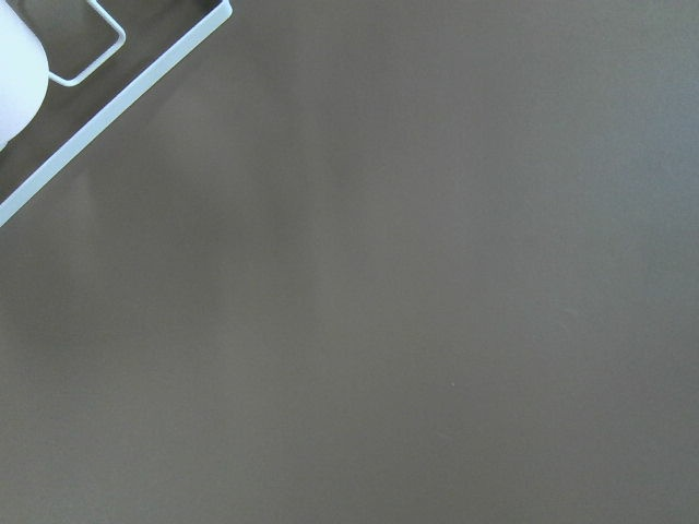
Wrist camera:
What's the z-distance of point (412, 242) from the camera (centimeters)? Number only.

29.5

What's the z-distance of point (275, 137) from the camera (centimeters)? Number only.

29.8

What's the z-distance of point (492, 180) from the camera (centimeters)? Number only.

29.7

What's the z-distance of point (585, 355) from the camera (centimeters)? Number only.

29.4

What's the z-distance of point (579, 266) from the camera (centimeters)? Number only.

29.5

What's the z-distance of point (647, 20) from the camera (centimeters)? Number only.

30.2

